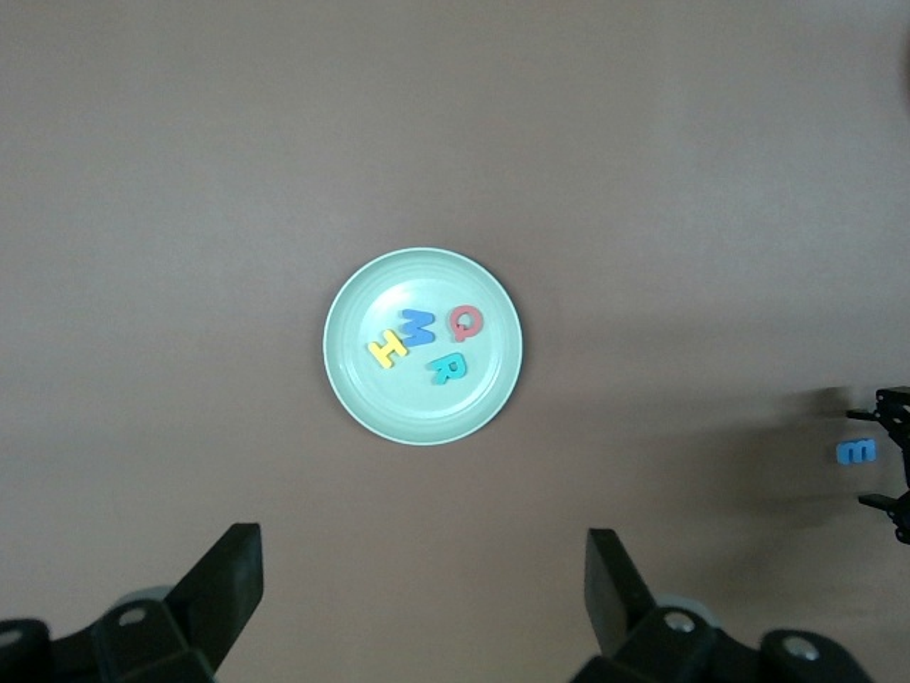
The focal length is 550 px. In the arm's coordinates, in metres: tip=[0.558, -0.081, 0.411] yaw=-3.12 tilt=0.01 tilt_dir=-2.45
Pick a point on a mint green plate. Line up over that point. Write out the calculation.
Mint green plate: pixel (441, 390)
Spot straight below the gripper: (448, 374)
Offset right in the picture ≈ -0.007 m
Offset up in the picture ≈ -0.017 m
Picture right, in the arm's axes = (cos(yaw), sin(yaw)) = (cos(-3.12), sin(-3.12)) = (-1.000, -0.022)
Picture up, in the arm's axes = (-sin(yaw), cos(yaw)) = (0.022, -1.000)
Move = offset right × picture right + offset up × picture up = -0.007 × (-1.000, -0.022) + (-0.017) × (0.022, -1.000) = (0.007, 0.017) m
New position = tip + move = (0.558, -0.081) + (0.007, 0.017) = (0.565, -0.064) m
Length of the move = √(0.007² + 0.017²) = 0.018 m
Lined up already (within 0.02 m)? 0.018 < 0.02, so yes
